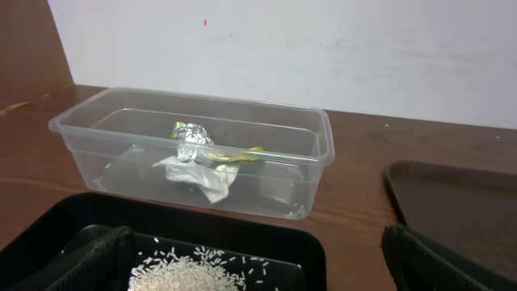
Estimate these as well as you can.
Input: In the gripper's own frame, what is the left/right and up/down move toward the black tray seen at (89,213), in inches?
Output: In the end effector's frame, pointing the fingers straight at the black tray seen at (89,213) calls for a shift of 7.4 inches left and 4.8 inches down.
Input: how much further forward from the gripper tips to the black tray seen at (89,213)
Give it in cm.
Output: The black tray seen at (89,213) is 15.4 centimeters ahead.
